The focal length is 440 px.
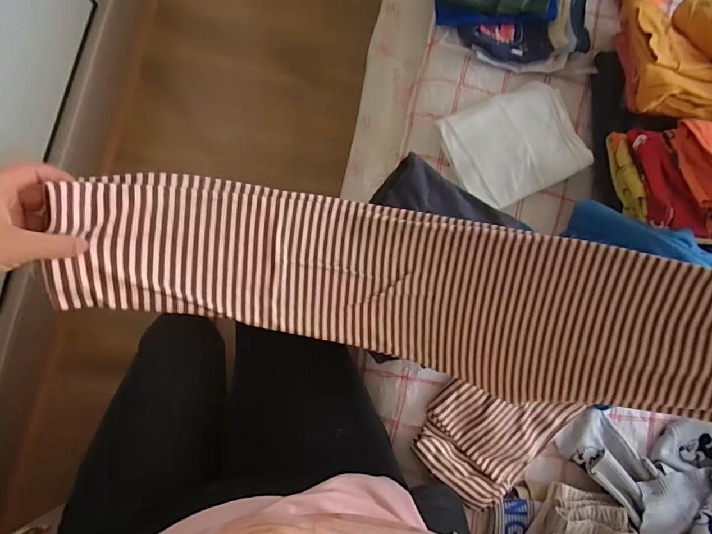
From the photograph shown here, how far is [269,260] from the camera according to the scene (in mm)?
458

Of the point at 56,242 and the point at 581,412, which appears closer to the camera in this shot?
the point at 56,242

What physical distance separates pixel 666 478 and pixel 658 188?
0.39 metres

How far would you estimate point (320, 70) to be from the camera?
1.23m

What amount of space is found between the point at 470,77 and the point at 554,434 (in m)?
0.53

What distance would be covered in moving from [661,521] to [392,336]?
432 mm

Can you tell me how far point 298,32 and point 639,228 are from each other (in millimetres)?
1064

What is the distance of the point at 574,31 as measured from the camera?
0.64m

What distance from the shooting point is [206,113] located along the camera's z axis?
1.23 metres

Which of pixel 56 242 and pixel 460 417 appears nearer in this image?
pixel 56 242

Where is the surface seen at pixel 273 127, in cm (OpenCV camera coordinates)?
(-21.5, -37.0, 123.4)

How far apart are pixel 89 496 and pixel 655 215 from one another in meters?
0.74

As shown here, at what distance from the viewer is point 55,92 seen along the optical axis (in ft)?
3.25

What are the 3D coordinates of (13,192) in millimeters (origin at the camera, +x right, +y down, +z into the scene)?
(-251, -53, 356)

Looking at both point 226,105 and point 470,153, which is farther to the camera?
point 226,105

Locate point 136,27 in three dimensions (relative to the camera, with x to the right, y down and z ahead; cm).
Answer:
(-55.0, -60.6, 122.7)

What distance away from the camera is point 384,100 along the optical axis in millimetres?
684

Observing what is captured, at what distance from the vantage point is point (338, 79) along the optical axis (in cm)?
122.0

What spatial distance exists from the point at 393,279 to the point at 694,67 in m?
0.52

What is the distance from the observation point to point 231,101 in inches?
48.86

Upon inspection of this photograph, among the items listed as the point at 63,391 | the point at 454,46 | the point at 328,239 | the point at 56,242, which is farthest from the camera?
the point at 63,391

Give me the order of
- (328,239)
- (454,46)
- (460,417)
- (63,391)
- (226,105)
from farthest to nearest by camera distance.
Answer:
1. (226,105)
2. (63,391)
3. (454,46)
4. (460,417)
5. (328,239)

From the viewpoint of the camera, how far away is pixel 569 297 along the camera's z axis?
441 millimetres
